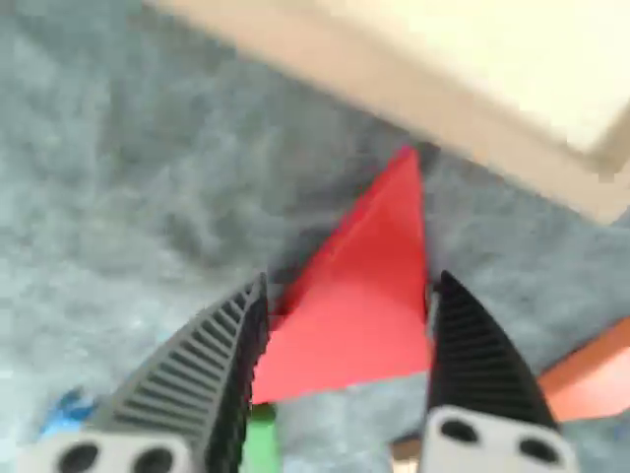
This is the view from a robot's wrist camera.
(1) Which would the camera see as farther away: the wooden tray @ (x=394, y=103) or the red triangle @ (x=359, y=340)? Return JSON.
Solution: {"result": "red triangle"}
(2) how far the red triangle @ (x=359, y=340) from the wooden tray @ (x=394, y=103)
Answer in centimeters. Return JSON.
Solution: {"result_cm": 6.7}
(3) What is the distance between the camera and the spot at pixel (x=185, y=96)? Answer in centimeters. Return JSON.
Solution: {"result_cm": 9.7}
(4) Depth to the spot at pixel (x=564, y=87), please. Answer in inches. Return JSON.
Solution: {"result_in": 4.0}
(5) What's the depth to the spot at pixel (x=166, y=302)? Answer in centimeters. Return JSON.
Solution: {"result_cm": 12.5}
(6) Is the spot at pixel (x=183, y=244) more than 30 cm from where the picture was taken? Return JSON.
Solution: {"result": false}
